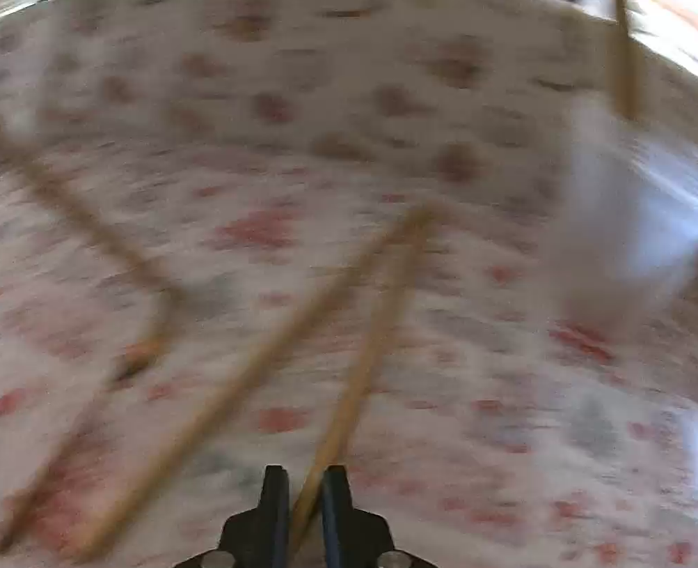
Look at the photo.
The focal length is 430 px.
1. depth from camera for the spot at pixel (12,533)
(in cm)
Approx. 8.9 cm
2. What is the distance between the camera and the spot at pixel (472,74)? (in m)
Approx. 0.236 m
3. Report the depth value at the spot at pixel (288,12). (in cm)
Approx. 23.2 cm
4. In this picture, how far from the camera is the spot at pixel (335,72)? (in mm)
Approx. 255 mm
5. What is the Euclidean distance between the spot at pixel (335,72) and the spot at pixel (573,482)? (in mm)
Approx. 259 mm
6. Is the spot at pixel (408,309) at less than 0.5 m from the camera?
Yes
